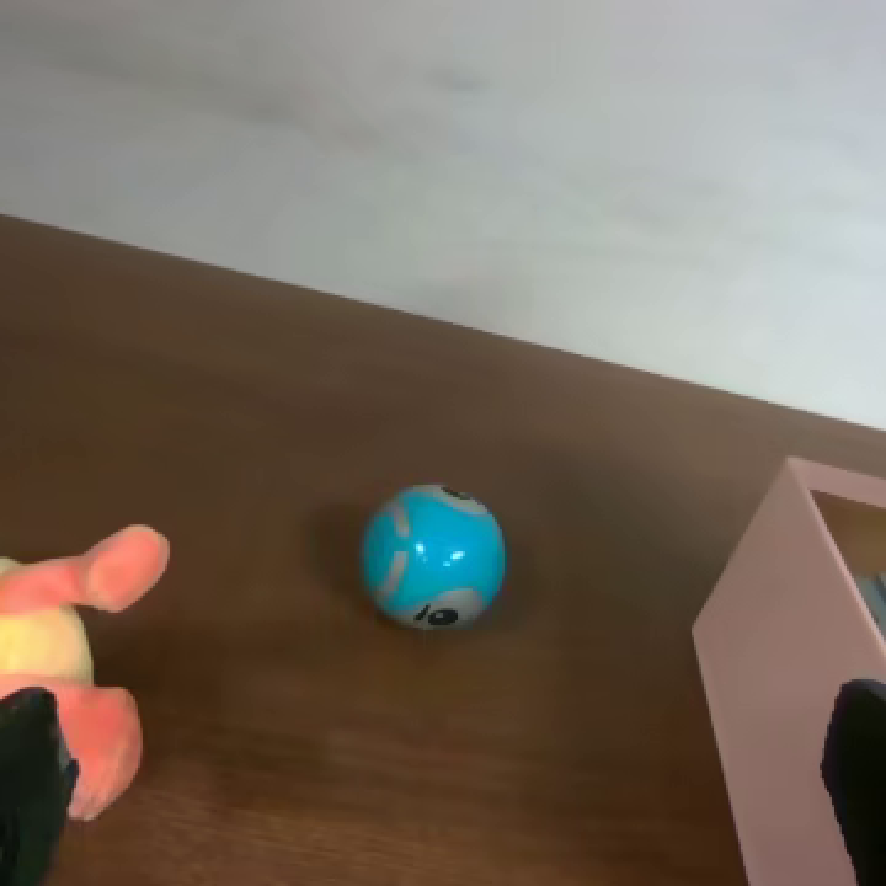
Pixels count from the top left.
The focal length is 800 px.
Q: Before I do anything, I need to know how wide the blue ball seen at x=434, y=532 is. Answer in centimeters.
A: About 5.5 centimeters across.
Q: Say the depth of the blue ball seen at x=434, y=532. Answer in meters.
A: Its depth is about 0.313 meters.
